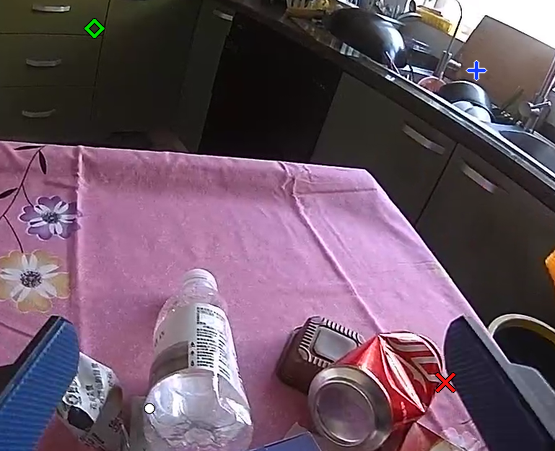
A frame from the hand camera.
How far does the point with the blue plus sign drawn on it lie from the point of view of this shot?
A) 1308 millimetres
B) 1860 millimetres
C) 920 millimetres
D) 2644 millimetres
A)
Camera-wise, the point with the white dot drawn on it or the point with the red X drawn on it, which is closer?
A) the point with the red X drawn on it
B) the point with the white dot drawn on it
B)
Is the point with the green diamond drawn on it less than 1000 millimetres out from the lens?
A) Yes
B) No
B)
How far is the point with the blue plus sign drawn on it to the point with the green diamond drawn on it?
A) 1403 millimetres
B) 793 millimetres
A)
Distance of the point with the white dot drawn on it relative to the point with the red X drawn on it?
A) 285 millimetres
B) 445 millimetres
A)
